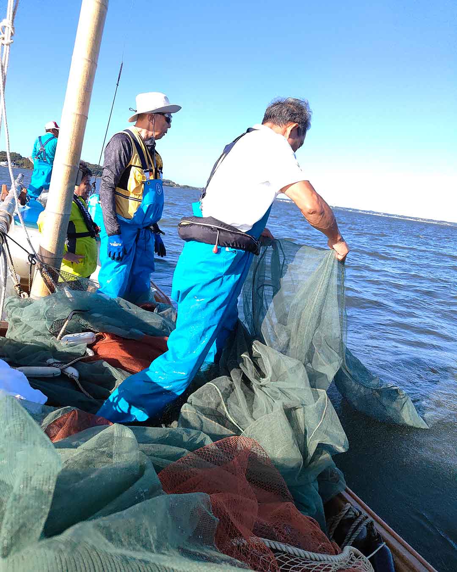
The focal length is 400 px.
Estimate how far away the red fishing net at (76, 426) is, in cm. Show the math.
Edge pixels: (50, 440), (109, 420)
Real size ~ 30.6 cm
Apparent size = sqrt((109 - 50)**2 + (440 - 420)**2) = 62 px
Depth = focal length * real size / apparent size = 400 * 30.6 / 62 = 197.4 cm
